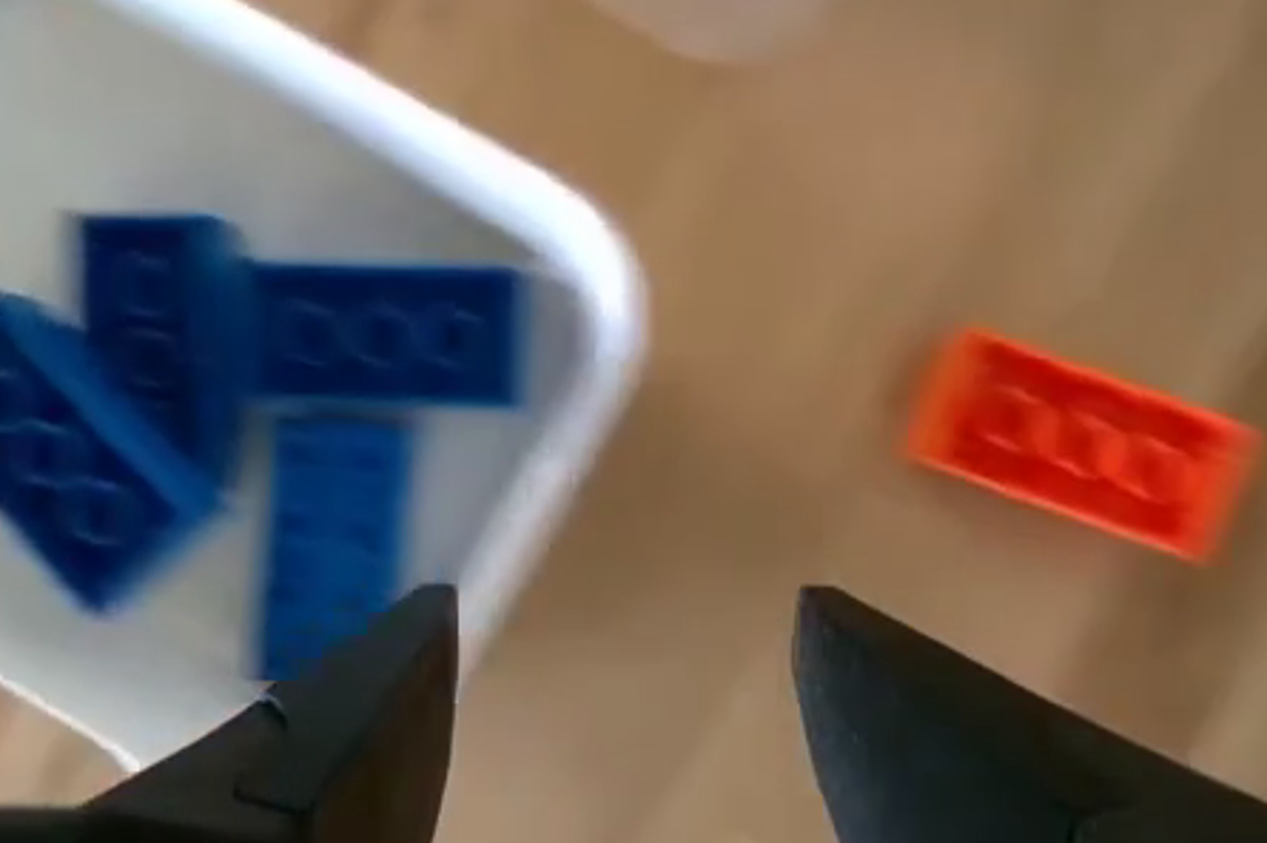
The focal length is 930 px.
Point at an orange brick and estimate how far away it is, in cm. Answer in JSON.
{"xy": [1083, 442], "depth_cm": 20.5}
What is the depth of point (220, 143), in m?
0.227
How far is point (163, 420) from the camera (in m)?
0.209
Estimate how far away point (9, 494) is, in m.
0.191
